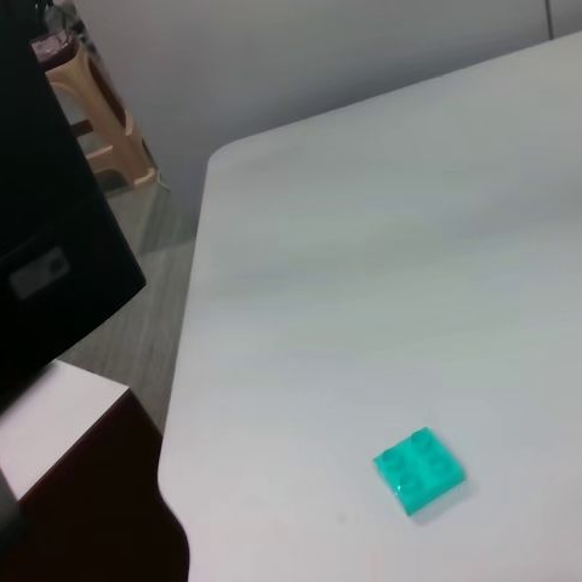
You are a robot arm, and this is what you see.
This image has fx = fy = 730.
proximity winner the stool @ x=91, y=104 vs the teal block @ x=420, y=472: the teal block
